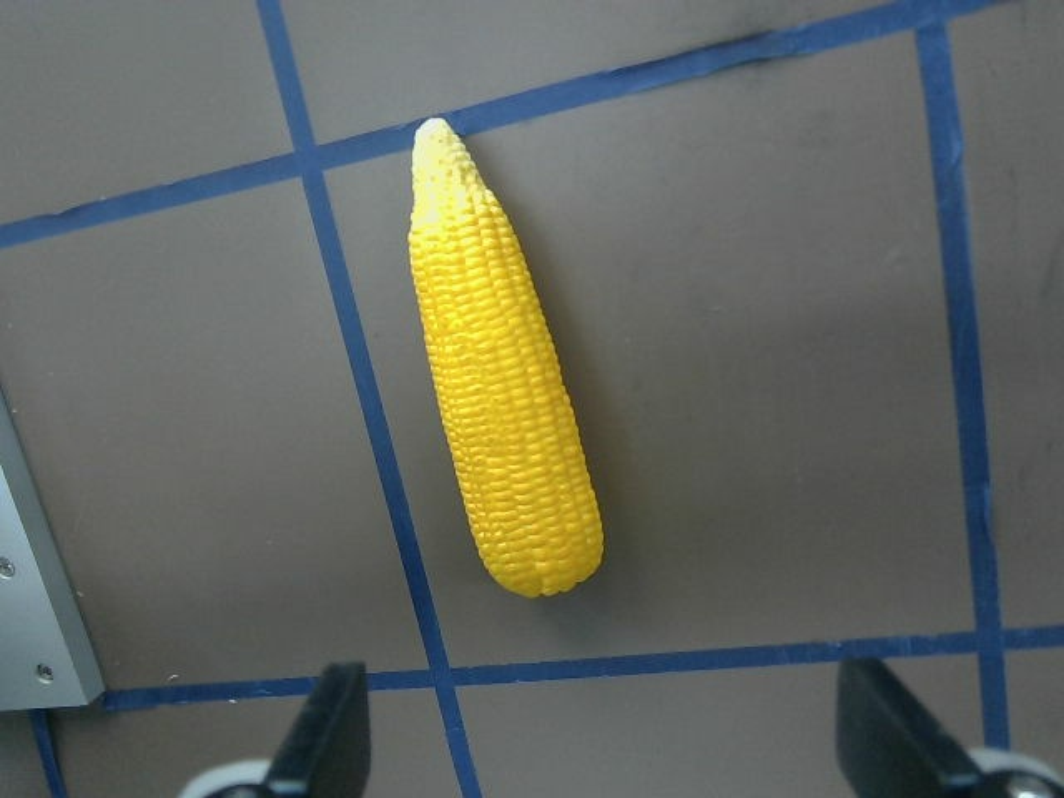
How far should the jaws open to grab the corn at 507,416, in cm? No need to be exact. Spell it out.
Five centimetres

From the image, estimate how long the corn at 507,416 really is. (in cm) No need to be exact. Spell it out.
Eighteen centimetres

